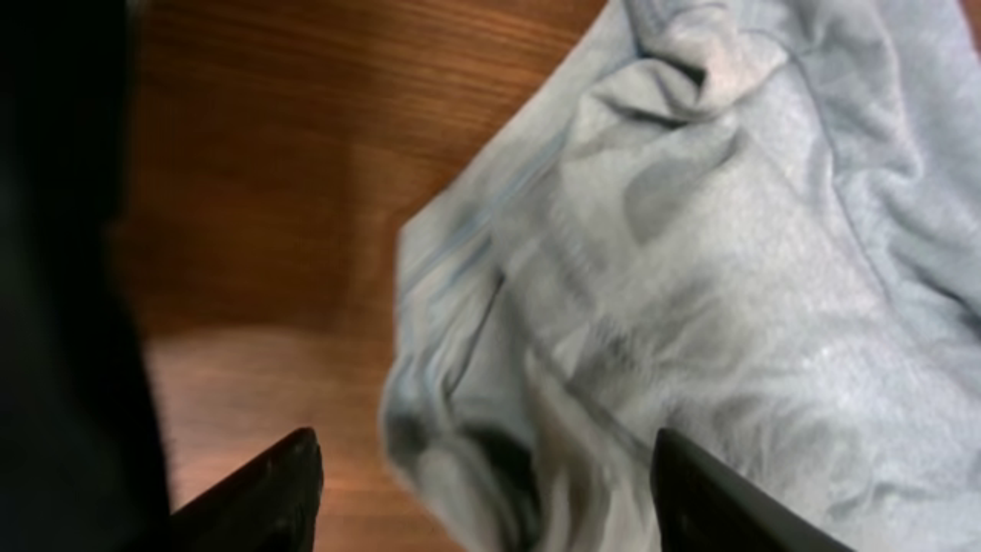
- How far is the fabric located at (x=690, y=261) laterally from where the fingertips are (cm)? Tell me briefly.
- Roughly 6 cm to the right.
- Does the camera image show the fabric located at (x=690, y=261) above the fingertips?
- Yes.
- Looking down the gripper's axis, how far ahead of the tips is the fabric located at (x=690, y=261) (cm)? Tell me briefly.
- Around 7 cm to go.
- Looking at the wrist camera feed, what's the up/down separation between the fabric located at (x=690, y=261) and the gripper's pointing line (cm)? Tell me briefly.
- 1 cm up in the tool frame.
